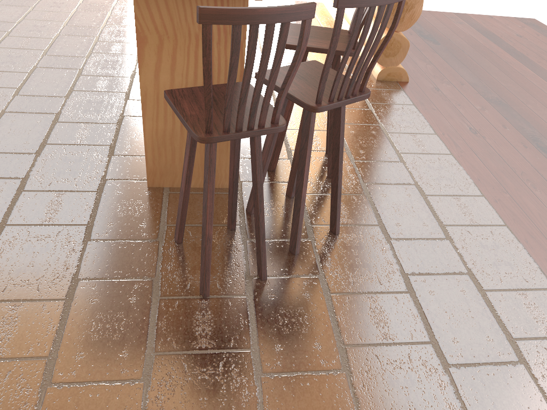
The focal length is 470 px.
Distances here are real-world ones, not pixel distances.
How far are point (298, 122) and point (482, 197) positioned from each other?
4.76 feet

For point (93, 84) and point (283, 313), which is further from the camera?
point (93, 84)

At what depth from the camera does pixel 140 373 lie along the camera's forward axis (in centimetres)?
189

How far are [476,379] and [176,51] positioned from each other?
2.06 m

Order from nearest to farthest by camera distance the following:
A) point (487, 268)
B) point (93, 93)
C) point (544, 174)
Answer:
point (487, 268), point (544, 174), point (93, 93)

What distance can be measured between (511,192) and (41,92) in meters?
3.54

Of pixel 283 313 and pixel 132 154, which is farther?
pixel 132 154

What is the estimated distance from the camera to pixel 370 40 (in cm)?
191

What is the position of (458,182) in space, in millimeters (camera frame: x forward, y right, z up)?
(3249, 1270, 156)

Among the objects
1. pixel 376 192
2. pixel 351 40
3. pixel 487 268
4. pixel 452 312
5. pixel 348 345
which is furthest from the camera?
pixel 376 192

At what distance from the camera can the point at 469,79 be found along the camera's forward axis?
15.8 feet

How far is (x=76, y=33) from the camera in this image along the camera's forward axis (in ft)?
15.5

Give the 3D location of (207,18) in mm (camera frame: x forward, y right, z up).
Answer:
(1412, -197, 556)

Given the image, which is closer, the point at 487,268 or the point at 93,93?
the point at 487,268

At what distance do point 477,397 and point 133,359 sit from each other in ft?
4.66

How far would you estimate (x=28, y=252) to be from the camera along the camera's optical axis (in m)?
2.34

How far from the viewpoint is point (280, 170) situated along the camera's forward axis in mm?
3149

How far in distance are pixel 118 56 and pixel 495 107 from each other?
11.5 ft

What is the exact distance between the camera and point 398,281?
8.00 feet

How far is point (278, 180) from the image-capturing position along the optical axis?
3.05 metres

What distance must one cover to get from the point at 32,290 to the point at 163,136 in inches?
40.9

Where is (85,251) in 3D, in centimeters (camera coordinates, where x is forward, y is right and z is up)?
(238, -95, -24)

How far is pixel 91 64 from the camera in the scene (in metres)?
4.18
